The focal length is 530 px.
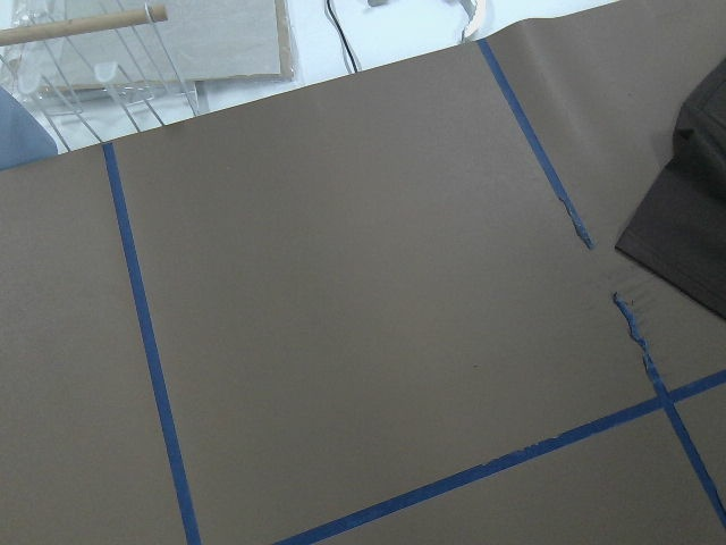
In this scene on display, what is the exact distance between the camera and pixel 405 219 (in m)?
0.498

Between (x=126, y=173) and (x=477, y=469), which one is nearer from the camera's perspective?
(x=477, y=469)

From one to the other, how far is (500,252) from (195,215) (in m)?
0.287

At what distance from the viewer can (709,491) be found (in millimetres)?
427

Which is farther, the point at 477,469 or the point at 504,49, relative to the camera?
the point at 504,49

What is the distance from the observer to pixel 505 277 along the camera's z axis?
48.2cm

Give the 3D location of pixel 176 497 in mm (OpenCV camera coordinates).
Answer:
(-148, 176, 418)

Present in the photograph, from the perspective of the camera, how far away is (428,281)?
47.9 cm

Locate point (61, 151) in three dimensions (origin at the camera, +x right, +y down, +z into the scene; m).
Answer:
(-0.341, -0.140, 0.595)

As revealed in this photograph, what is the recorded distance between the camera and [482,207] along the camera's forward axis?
50.4cm

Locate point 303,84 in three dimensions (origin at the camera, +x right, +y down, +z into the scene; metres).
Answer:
(-0.076, -0.241, 0.665)

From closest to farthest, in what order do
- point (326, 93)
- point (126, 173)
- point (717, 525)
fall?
point (717, 525) → point (126, 173) → point (326, 93)

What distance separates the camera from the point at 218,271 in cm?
47.8

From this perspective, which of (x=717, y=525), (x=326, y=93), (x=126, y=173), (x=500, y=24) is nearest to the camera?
(x=717, y=525)

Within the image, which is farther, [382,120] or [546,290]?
[382,120]

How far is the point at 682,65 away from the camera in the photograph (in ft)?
1.847

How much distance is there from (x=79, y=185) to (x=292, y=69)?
0.301 metres

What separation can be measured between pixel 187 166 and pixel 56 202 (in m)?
0.126

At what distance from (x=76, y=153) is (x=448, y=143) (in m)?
0.365

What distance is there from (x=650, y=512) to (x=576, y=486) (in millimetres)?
61

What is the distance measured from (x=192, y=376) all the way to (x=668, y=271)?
0.438 meters

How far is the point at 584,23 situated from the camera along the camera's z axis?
57.8 centimetres

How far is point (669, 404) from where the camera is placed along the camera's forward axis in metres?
0.448
